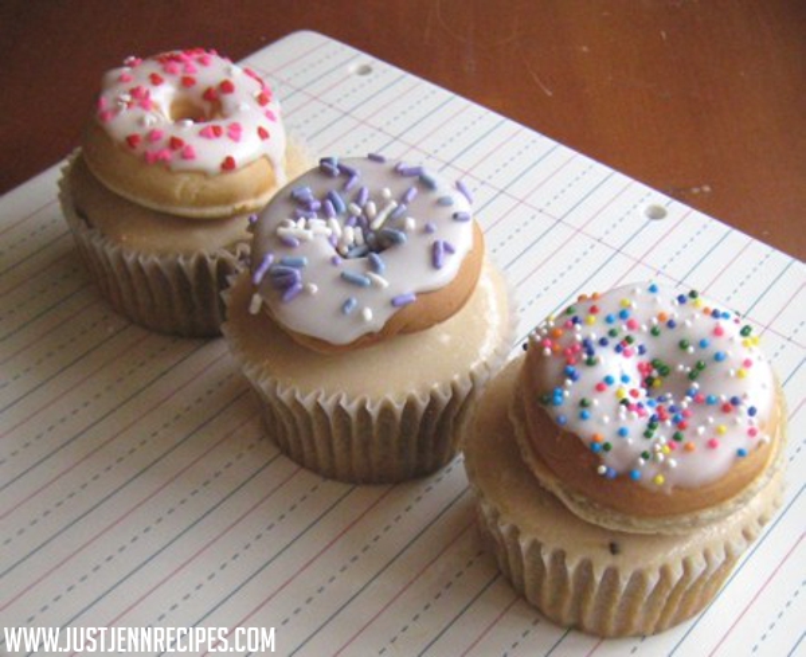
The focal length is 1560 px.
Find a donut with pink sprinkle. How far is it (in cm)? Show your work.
Location: (187, 135)
Endpoints: (93, 116), (284, 153)
Size in the image = √((284 − 93)² + (153 − 116)²) = 195 px
Real size ≈ 5.0 cm
Depth = focal length × real size ÷ size in the image = 1560 × 5.0 ÷ 195 = 40.0 cm
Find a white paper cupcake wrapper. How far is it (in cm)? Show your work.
Location: (610, 585)
Endpoints: (503, 571), (718, 590)
Size in the image = √((718 − 503)² + (590 − 571)²) = 216 px
Real size ≈ 5.0 cm
Depth = focal length × real size ÷ size in the image = 1560 × 5.0 ÷ 216 = 36.1 cm
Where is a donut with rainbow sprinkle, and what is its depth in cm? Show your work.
Location: (649, 405)
Endpoints: (520, 386), (783, 423)
Size in the image = √((783 − 520)² + (423 − 386)²) = 266 px
Real size ≈ 5.8 cm
Depth = focal length × real size ÷ size in the image = 1560 × 5.8 ÷ 266 = 34.0 cm
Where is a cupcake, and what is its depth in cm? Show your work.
Location: (629, 458)
Endpoints: (562, 622), (693, 292)
Size in the image = √((693 − 562)² + (622 − 292)²) = 355 px
Real size ≈ 7.9 cm
Depth = focal length × real size ÷ size in the image = 1560 × 7.9 ÷ 355 = 34.7 cm
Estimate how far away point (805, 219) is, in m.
0.49
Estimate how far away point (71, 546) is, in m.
0.39
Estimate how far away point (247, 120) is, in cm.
40.2
